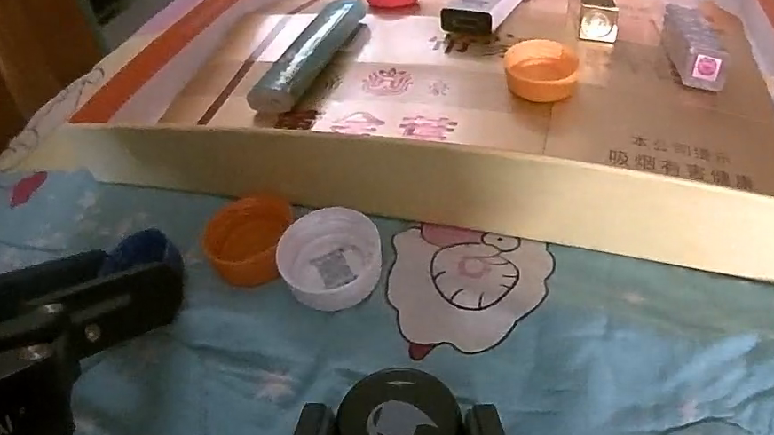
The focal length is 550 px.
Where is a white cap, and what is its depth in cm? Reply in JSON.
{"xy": [327, 253], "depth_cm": 16.0}
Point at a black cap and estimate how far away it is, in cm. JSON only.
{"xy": [401, 422], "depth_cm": 11.8}
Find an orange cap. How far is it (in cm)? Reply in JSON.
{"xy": [243, 233], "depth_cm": 17.0}
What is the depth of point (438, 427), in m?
0.117
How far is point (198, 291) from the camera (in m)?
0.167
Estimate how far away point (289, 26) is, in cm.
26.6
